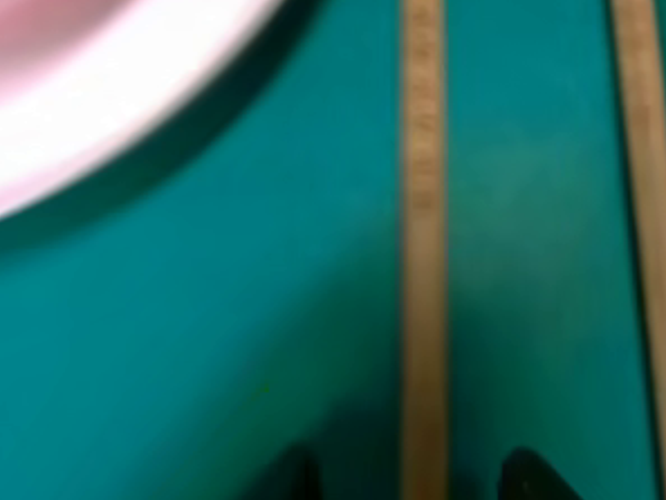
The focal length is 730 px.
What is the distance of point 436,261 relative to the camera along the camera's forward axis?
0.412 ft

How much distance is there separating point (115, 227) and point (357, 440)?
0.188 feet

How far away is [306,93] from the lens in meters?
0.134

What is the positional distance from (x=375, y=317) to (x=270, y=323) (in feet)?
0.061

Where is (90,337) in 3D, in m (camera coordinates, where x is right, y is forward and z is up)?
(-0.042, 0.133, -0.015)

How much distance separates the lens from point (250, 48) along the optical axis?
13.6cm

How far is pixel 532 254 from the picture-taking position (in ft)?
0.409

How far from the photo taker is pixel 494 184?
0.127 m

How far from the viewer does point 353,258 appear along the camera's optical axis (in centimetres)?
12.9

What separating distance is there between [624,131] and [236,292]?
0.246ft

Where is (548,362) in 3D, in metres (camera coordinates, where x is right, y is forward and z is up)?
(0.037, 0.122, -0.019)

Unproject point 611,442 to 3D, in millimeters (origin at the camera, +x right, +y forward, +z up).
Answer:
(47, 119, -32)

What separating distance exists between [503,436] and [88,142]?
0.084 meters

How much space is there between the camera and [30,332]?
0.443ft

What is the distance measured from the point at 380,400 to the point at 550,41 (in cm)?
7.2

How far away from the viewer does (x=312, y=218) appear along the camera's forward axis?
0.131m

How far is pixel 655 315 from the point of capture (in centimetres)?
11.9

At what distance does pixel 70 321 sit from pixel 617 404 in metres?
0.096
